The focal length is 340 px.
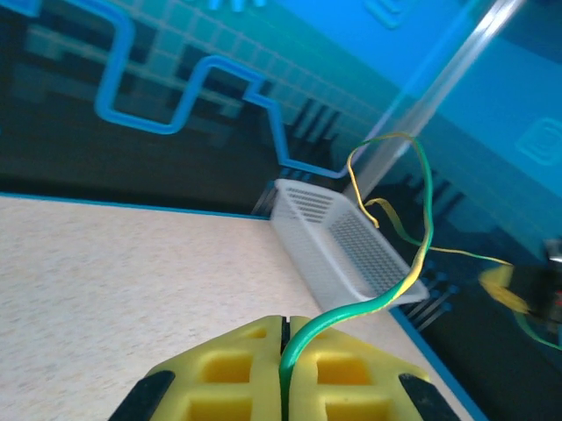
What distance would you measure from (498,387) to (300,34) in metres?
0.776

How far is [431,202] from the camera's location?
32.00 inches

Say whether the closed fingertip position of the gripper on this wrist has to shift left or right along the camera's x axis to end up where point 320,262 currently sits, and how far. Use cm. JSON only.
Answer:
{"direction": "right", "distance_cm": 7.4}

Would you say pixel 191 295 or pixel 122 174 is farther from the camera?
pixel 122 174

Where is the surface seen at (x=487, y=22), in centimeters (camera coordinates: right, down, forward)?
(45.1, -41.0, 73.7)

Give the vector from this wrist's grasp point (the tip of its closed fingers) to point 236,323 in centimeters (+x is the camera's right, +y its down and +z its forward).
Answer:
(-7.0, 14.1, 43.4)

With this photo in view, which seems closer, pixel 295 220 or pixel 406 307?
pixel 295 220

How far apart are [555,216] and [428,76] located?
15.83 inches

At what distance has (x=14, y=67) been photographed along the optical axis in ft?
1.340

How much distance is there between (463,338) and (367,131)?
1.688 ft

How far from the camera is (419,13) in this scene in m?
0.661

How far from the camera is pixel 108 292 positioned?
1.473 ft

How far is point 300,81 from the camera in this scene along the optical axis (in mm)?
633

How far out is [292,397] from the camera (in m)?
0.057

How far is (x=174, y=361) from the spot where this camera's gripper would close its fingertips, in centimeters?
3.4

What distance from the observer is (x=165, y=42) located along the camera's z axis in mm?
474

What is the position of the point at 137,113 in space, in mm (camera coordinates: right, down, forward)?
(-220, -148, 521)

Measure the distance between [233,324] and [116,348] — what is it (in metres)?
0.172

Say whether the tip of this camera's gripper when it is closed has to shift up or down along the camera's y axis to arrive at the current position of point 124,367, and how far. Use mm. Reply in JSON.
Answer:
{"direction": "down", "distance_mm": 146}

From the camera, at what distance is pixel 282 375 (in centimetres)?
6.5

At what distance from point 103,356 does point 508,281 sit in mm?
519

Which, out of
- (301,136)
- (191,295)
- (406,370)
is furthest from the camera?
(301,136)

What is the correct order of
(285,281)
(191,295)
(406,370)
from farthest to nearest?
1. (285,281)
2. (191,295)
3. (406,370)

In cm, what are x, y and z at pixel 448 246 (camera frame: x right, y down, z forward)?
(38.3, 8.2, 77.8)

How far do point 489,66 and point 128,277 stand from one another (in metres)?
0.840

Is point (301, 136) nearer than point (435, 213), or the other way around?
point (301, 136)

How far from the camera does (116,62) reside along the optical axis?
46.0 cm
